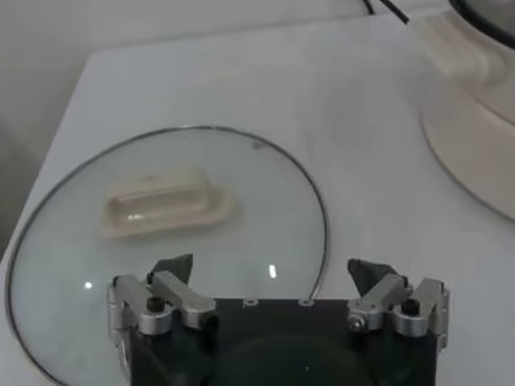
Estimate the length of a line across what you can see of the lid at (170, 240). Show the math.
Physical span ≈ 28.5 cm
Opposite edges: (8, 315), (309, 176)
Span in the image = √((309 - 8)² + (315 - 176)²) = 332 px
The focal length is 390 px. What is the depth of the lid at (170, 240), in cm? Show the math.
Distance from the camera = focal length × physical span / span in the image = 390 × 28.5 / 332 = 33.5 cm
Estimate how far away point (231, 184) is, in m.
0.381
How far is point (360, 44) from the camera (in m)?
0.550
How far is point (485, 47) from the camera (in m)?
0.275
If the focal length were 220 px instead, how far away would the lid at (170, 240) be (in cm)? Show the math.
Distance from the camera = focal length × physical span / span in the image = 220 × 28.5 / 332 = 18.9 cm
